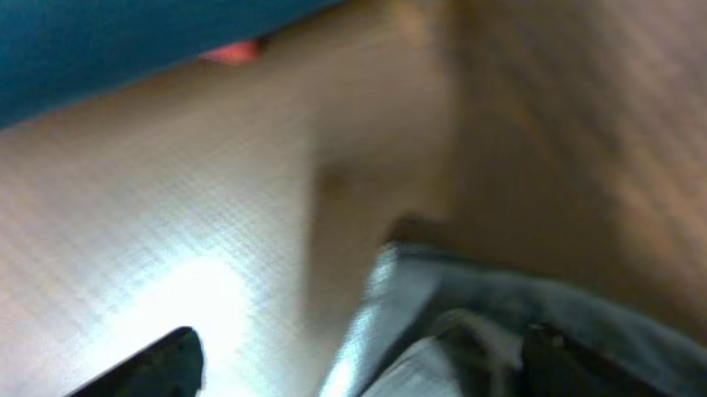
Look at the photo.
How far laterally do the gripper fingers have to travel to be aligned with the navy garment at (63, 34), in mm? Should be 52 millimeters left.
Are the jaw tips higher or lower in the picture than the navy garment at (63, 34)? The jaw tips are lower in the picture.
